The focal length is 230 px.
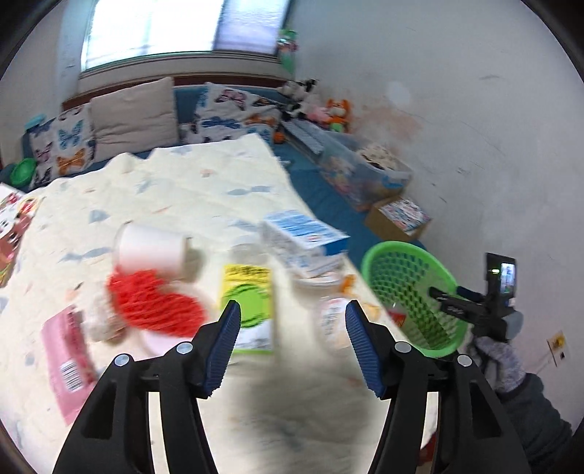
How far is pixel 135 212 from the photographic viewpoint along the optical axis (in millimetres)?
308

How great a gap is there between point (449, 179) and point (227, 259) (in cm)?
98.1

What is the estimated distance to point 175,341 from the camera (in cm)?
19.8

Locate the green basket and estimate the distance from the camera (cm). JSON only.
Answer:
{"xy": [412, 295], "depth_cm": 50.9}

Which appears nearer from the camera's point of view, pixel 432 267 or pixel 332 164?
pixel 432 267

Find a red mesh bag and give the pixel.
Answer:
(153,303)

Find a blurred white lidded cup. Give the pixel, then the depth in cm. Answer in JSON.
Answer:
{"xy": [332, 320], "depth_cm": 23.0}

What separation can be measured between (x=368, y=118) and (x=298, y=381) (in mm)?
1341

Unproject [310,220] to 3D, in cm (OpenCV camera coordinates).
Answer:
(2.5, -3.7, 30.1)

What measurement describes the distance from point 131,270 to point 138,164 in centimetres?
35.1

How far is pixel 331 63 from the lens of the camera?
118.9 cm

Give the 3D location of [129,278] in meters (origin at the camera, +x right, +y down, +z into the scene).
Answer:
(-0.154, 0.029, 0.172)

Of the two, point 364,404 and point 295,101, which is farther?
point 295,101

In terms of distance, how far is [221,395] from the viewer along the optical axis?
17.4 cm

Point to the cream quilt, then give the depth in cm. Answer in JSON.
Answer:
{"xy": [182, 189], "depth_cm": 37.2}

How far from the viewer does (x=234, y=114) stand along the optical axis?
4.072 ft

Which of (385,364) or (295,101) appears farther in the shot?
(295,101)

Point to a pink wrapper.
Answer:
(69, 357)

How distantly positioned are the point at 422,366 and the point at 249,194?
388 millimetres

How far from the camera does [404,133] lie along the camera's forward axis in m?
0.927

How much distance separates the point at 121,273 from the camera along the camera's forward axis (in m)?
0.179

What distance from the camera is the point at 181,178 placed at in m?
0.394

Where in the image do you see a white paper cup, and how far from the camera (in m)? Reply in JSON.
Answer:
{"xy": [153, 247], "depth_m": 0.208}
